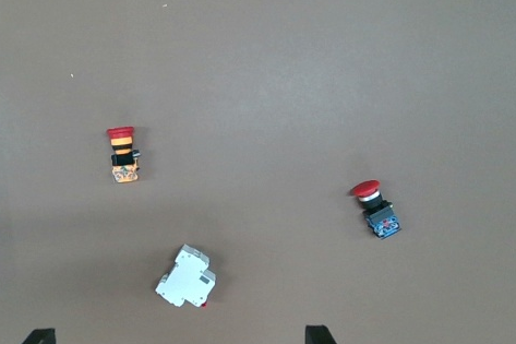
The separation between the fingertips and the white circuit breaker at pixel x=190, y=280 measures 44.2 centimetres.
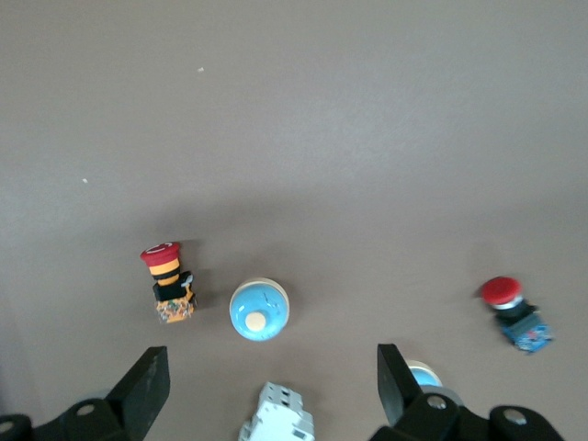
The separation between the fingertips and the red-capped push button at pixel x=501, y=289 measures 30.2 centimetres.
